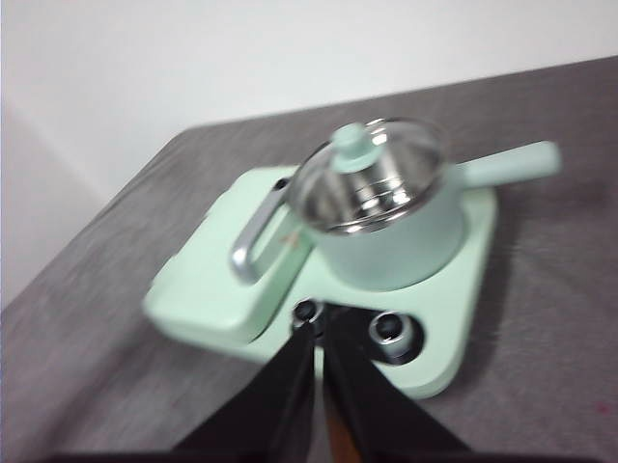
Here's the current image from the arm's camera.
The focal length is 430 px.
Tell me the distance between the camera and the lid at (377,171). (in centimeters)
39.2 cm
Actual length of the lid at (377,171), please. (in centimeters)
14.8 cm
